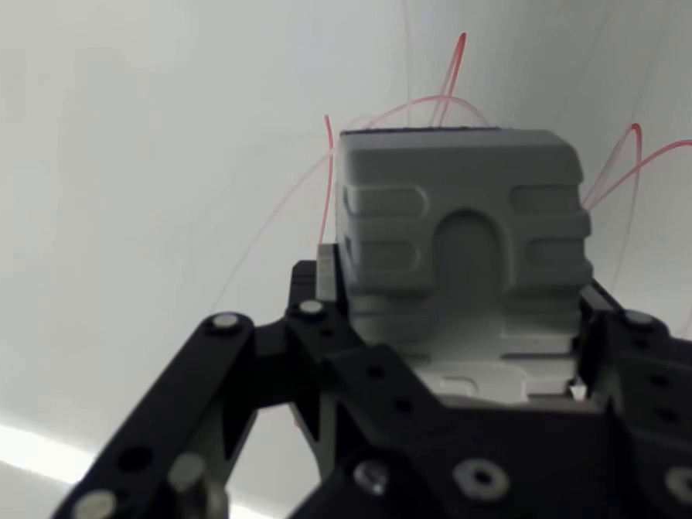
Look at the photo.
(1) Give me the range from the camera to the grey duster @ <465, 237>. Report lengths in cm. No need to be exact. Spell it out.
Solution: Fourteen centimetres.
(2) The surface at <36, 23> is how far from the camera? Report lengths in cm. No need to be exact. Spell it out.
Solution: Twenty-eight centimetres.
(3) Compute the depth of the surface at <309, 469> in camera coordinates. Report lengths in cm. No need to be exact. Spell it out.
Solution: Thirty-five centimetres.
(4) What is the distance between the camera and the surface at <566, 274>? Report lengths in cm. No need to be exact. Spell it out.
Solution: Fourteen centimetres.
(5) Range to the surface at <360, 462>? Report lengths in cm. No need to be exact. Spell it out.
Solution: Eight centimetres.
(6) If you measured from the camera, would the surface at <134, 38> or the surface at <414, 454> be closer?
Solution: The surface at <414, 454>.
(7) what depth is the surface at <349, 8> at
Report lengths in cm. No need to be exact. Spell it out.
Solution: Twenty-eight centimetres.
